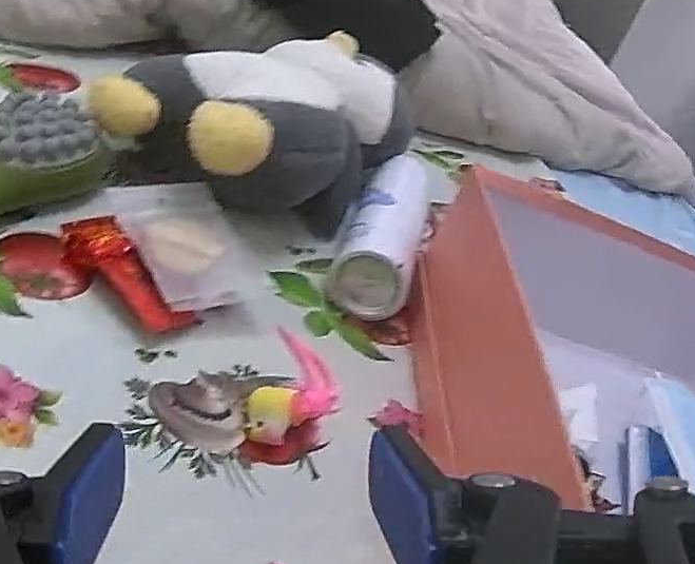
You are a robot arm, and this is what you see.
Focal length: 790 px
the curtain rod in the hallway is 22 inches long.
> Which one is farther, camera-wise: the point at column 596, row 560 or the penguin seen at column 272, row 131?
The penguin seen at column 272, row 131 is the farther one.
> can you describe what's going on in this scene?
a gripper with blue pads is over a surface with a printed cloth covered in plants and vegetables. a plush penguin is lying on its back near a white can, some small packets and a little pink and yellow item. an open reddish-orange box with a few things inside sits on the right, and there's pale bedding at the back.
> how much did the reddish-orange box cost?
can't tell from the photo.
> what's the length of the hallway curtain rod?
the hallway curtain rod is 22 inches long.
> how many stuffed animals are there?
there's one stuffed animal.
